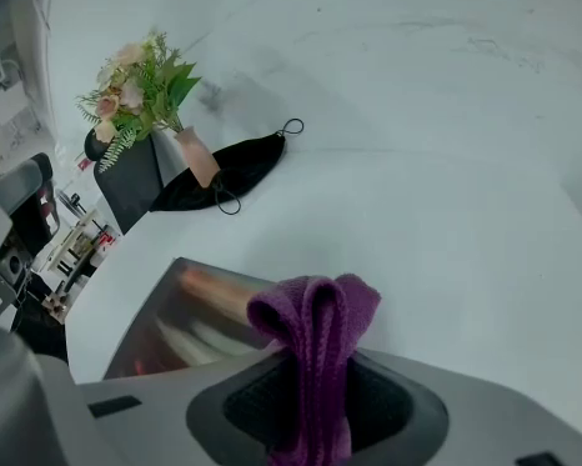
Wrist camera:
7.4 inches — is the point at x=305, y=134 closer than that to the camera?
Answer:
No
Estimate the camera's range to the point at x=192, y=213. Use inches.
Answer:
14.1 inches
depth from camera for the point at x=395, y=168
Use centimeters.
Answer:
25.9 centimeters
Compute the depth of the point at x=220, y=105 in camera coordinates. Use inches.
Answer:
16.4 inches
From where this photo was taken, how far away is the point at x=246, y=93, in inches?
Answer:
14.3 inches
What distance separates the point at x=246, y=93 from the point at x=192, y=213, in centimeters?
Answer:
27.2 centimeters
